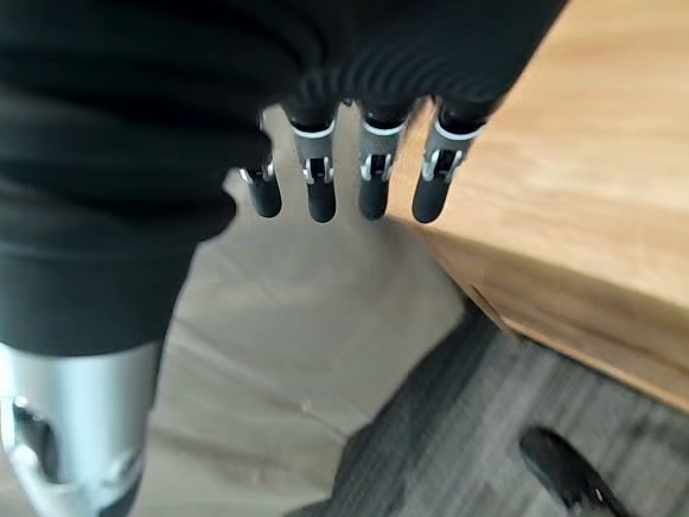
### For this image, determine the depth of point column 604, row 403. (Unit: millimeters)
590 mm

### What's the camera depth reading for point column 369, row 179 (millimeters)?
163 mm

### whats closer to the camera point column 435, row 470 or point column 579, row 287
point column 579, row 287

### Compute the depth of point column 649, row 325 in camera coordinates. (Unit: millimeters)
293 mm

### Given point column 216, row 323 and point column 183, row 163, return the one farther from the camera.
point column 216, row 323

### I'd like to know the distance between point column 604, row 403 and point column 369, row 179. (Unit: millimeters)
628 mm

